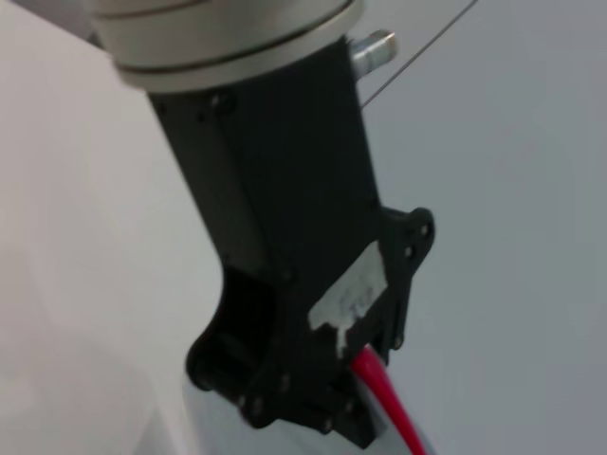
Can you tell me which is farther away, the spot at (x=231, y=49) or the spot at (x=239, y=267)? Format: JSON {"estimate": "spot at (x=239, y=267)"}
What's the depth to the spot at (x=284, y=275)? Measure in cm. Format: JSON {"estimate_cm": 9.2}
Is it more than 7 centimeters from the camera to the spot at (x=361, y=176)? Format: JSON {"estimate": true}
